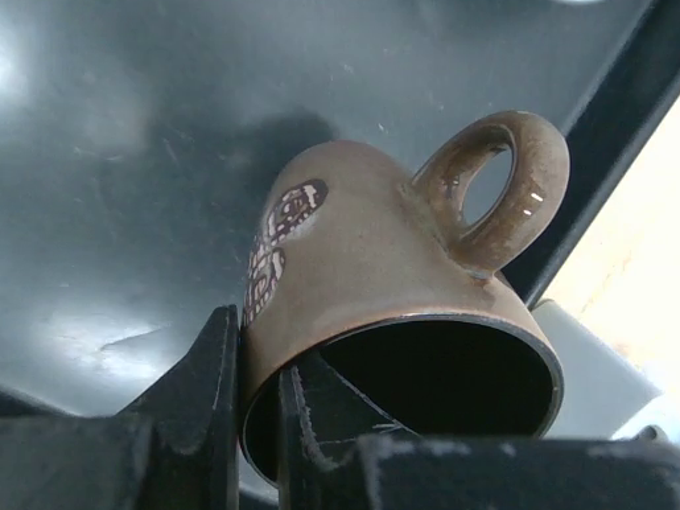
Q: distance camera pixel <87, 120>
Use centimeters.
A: 18.5 cm
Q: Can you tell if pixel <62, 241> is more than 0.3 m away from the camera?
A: no
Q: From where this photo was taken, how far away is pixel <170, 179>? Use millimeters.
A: 198 mm
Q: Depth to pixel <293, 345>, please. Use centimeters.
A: 10.2 cm
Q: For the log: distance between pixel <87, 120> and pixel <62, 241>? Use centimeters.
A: 4.4 cm
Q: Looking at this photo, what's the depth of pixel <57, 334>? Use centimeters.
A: 20.3 cm
